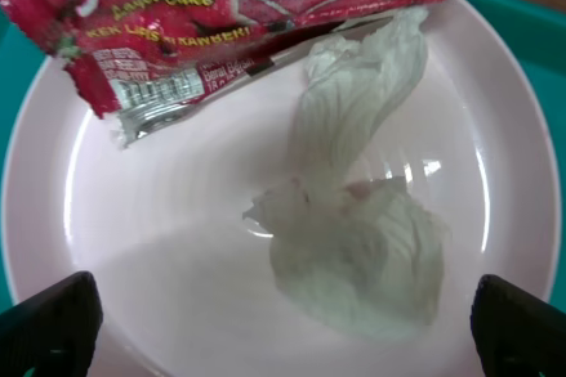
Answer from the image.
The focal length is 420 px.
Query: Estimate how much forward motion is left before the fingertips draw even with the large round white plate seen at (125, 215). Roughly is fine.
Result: About 6 centimeters, forward only.
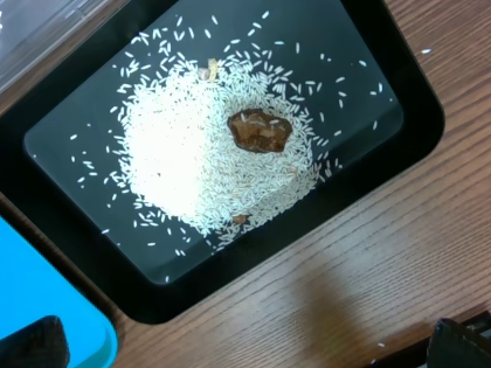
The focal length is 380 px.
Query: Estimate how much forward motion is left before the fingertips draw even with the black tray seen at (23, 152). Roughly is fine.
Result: About 20 centimeters, forward only.
